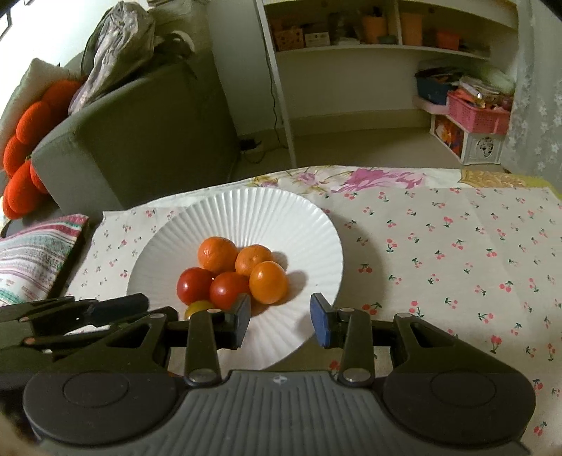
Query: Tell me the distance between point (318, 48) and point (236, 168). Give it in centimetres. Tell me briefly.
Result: distance from point (318, 48) to point (236, 168) is roughly 58.9 centimetres
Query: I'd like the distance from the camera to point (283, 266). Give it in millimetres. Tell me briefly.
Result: The estimated depth of point (283, 266) from the camera is 250 millimetres.
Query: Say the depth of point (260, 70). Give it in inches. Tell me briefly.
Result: The depth of point (260, 70) is 36.7 inches.
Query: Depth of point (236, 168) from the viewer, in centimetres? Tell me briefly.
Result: Point (236, 168) lies at roughly 104.3 centimetres from the camera.
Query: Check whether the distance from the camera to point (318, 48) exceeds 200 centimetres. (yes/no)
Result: no
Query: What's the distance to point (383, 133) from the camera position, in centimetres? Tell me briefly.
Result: The range from the camera to point (383, 133) is 111.0 centimetres.
